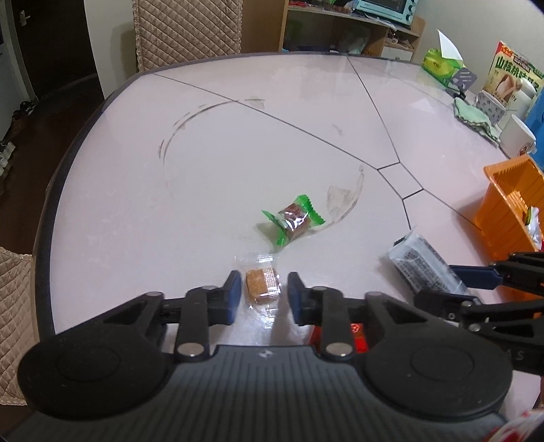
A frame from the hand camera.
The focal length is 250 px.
how far past the orange candy at pixel (261,285) is the green-wrapped candy at pixel (293,218), depth-wise
No need to be exact.

My estimate is 29 mm.

Is distance camera to point (406,47) smaller than 2400 mm?

yes

Compared with the pale table at pixel (218,163), is the green tissue pack at pixel (439,65) closer to the camera?

no

Estimate the distance from the camera to point (85,262). No need to be exact.

Estimated at 169 mm.

I'm wondering how far the orange candy at pixel (261,285) is from the green tissue pack at pixel (439,65). No need to be exact.

It comes to 808 mm.

At what distance from the camera does point (107,128) appear? No need to be exact.

Its depth is about 268 mm.

Is point (417,41) in front of point (123,196), as seen from the camera?

no

